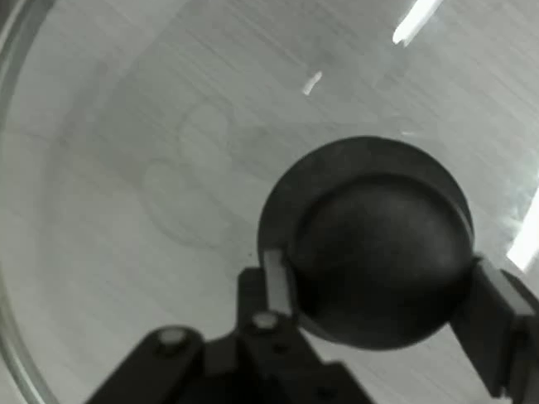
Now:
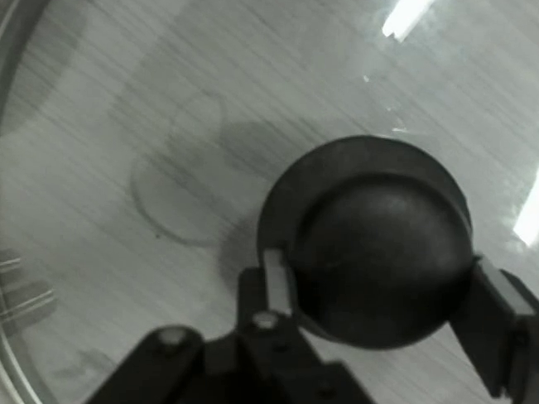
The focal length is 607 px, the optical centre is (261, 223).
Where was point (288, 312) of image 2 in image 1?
on the gripper
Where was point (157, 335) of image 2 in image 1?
on the gripper
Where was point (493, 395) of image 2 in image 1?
on the gripper
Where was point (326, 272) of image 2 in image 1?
moved
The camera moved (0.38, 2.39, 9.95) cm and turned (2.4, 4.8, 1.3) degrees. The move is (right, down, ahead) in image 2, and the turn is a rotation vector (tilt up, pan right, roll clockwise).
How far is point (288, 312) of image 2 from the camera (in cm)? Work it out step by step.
In image 1: it moves with the camera, so can't triangulate
Depth by eye ≈ 13.2 cm
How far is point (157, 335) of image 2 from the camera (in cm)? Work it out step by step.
In image 1: it moves with the camera, so can't triangulate
Depth by eye ≈ 11.7 cm
